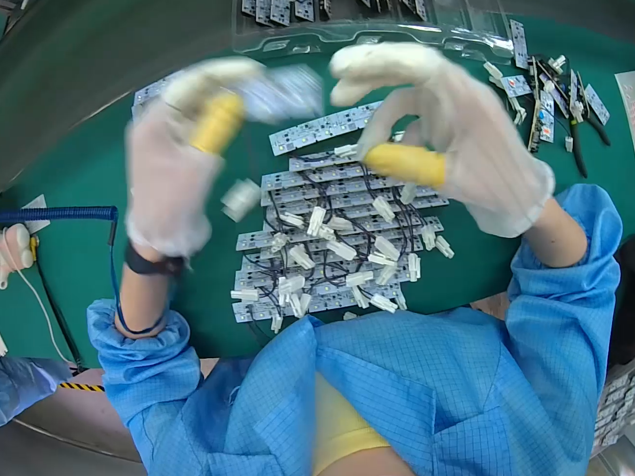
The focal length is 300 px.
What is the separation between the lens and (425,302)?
13.21 inches

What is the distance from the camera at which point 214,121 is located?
0.512ft

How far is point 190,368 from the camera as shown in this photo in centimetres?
28.4

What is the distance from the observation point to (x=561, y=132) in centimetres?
27.3

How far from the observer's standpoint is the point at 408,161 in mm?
149

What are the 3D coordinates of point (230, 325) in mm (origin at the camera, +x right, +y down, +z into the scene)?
(-119, 118, 384)

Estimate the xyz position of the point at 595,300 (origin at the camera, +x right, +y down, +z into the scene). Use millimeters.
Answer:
(296, 63, 209)

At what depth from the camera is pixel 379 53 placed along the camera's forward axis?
12.5 centimetres

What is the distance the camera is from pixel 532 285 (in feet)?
0.85

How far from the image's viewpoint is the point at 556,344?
0.20m

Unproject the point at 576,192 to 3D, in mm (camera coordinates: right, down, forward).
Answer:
(320, -60, 264)

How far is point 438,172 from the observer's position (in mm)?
147
